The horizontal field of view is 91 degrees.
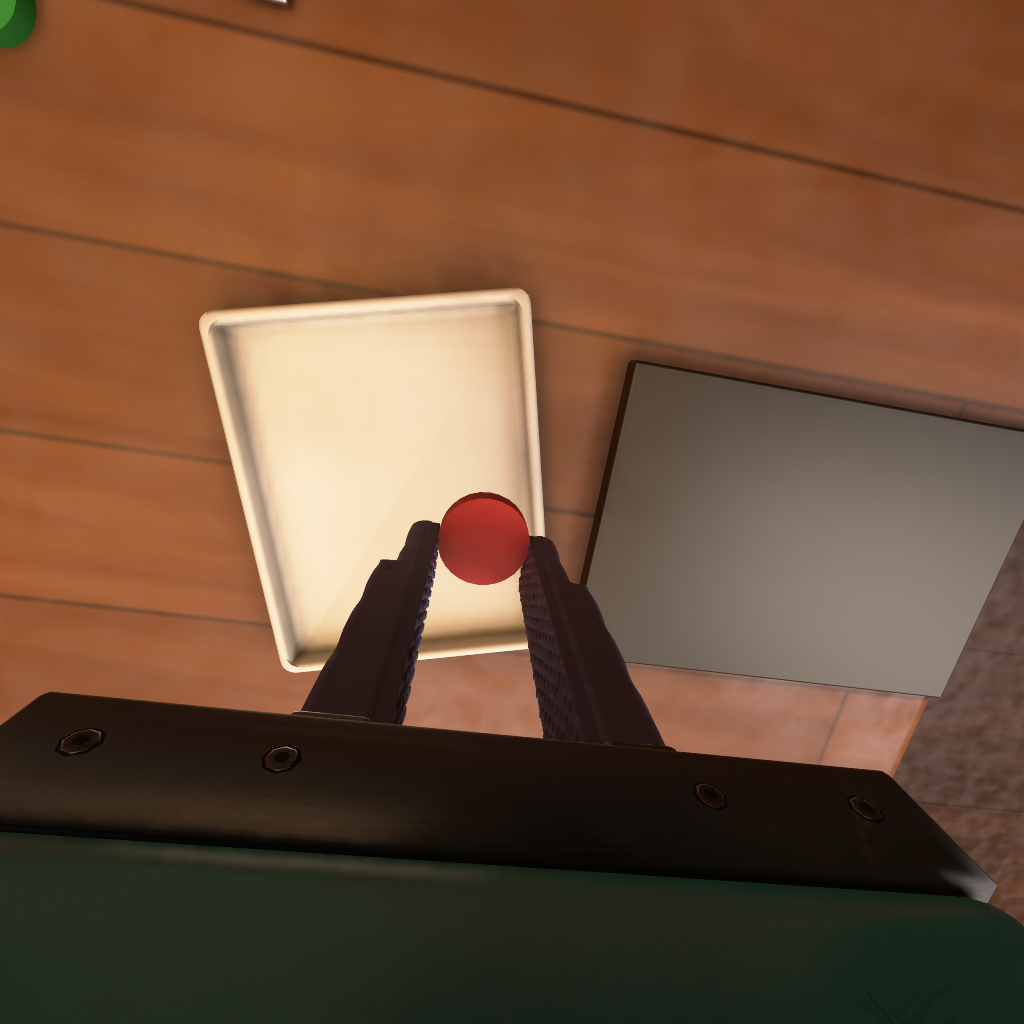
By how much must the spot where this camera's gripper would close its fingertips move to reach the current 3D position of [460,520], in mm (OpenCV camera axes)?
(-7, -15, -15)

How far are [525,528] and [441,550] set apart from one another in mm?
34

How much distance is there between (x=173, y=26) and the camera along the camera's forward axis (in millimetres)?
222

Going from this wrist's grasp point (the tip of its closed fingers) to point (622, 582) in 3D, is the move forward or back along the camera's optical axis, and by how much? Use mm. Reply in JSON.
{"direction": "forward", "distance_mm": 91}

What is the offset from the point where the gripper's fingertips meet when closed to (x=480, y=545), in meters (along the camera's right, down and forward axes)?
(0.001, -0.005, -0.012)

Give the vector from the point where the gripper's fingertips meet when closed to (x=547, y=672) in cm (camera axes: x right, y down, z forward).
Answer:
(2.2, 2.4, -7.6)

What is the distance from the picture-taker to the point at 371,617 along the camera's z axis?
122 millimetres

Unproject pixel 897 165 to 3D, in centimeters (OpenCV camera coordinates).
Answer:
(19.8, -17.8, 25.6)

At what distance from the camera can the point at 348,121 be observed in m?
0.236

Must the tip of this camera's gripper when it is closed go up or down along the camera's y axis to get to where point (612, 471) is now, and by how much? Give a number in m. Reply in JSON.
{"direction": "up", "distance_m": 0.041}

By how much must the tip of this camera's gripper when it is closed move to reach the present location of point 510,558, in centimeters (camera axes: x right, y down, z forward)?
(1.3, 0.0, -0.9)

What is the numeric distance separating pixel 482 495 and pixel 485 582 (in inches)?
1.38

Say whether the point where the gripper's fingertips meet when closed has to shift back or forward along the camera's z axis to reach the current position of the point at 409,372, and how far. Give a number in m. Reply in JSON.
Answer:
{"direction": "forward", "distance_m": 0.057}

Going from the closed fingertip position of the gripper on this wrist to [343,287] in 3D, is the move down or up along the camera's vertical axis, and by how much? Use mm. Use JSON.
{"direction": "up", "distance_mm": 133}

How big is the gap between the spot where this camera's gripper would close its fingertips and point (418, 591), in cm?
6.8

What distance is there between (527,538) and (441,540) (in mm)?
34

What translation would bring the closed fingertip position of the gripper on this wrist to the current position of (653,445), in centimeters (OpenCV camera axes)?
(9.1, -5.5, 6.9)

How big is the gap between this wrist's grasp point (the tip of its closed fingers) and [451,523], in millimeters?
23

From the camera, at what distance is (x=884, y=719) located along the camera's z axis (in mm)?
358

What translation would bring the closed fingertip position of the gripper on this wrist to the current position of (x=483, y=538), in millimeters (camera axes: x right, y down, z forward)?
(2, -8, -12)
